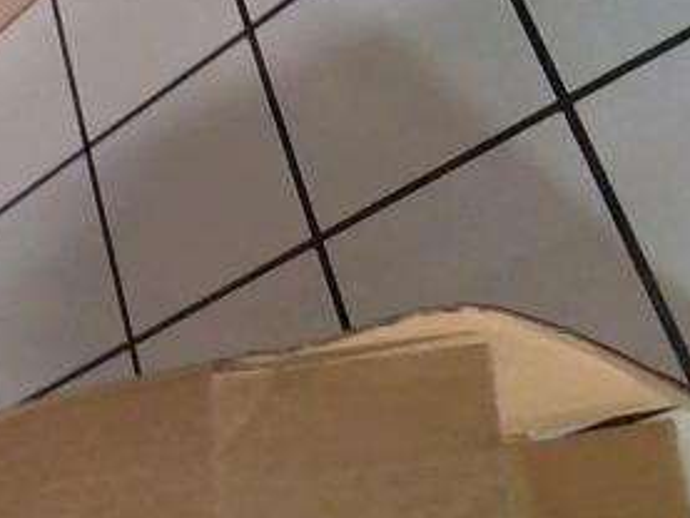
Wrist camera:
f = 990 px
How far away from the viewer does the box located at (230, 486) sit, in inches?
7.4 in
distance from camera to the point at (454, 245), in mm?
345 mm
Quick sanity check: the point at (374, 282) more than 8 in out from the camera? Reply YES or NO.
YES
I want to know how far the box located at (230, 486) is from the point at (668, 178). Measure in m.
0.183 m
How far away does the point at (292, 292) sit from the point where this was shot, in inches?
14.8 in
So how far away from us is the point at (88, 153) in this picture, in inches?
17.8 in
